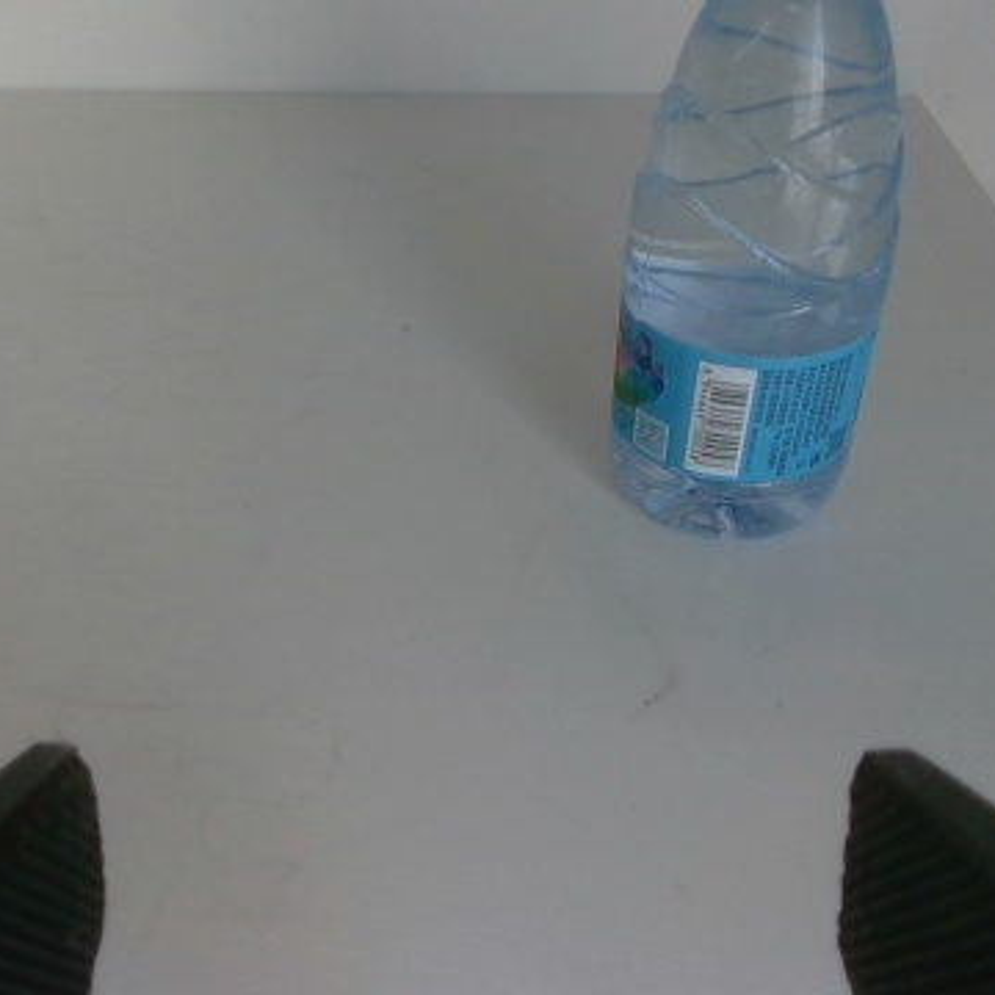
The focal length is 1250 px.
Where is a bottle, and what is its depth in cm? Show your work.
Position in the image: (766, 183)
Edges: (629, 245), (889, 281)
Span in pixels = √((889 − 629)² + (281 − 245)²) = 262 px
Real span ≈ 6.4 cm
Distance from the camera = focal length × real span / span in pixels = 1250 × 6.4 / 262 = 30.5 cm
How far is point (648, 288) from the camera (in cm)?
31.4
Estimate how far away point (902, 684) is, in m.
0.308
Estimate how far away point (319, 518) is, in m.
0.359
